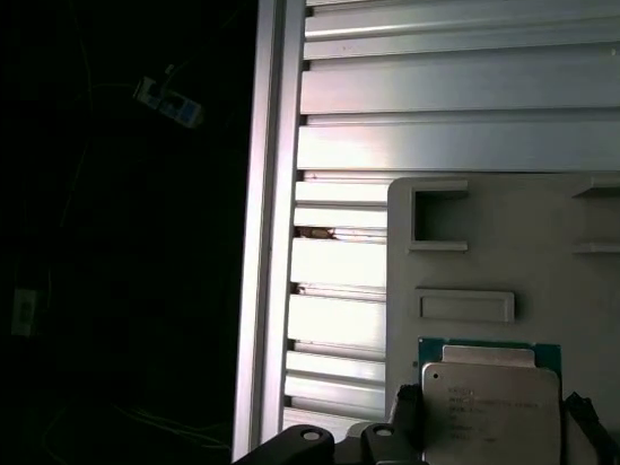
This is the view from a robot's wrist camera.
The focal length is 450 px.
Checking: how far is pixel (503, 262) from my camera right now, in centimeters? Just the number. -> 22
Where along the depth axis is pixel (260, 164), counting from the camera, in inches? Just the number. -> 11
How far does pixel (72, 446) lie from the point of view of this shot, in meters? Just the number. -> 1.28
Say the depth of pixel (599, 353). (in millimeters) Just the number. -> 205
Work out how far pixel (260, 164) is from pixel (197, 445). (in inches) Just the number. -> 43
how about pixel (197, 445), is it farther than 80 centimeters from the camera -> yes
